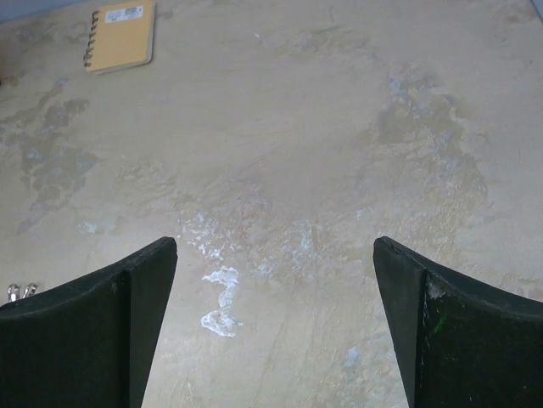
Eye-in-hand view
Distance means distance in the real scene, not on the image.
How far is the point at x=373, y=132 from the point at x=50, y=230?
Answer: 348 mm
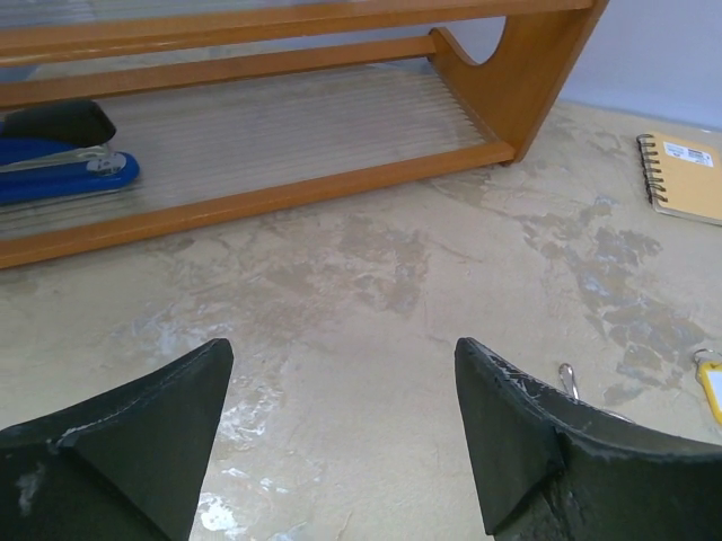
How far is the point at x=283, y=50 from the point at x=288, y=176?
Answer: 163 mm
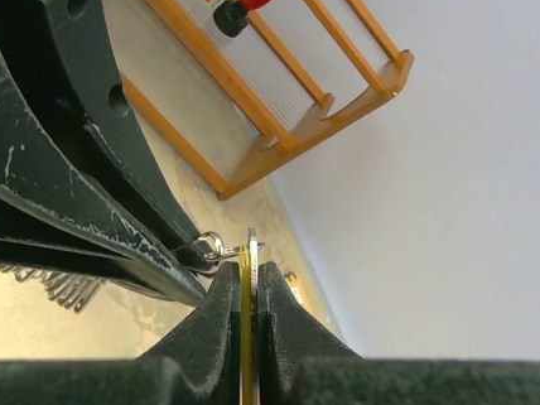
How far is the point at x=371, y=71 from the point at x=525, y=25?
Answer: 216 mm
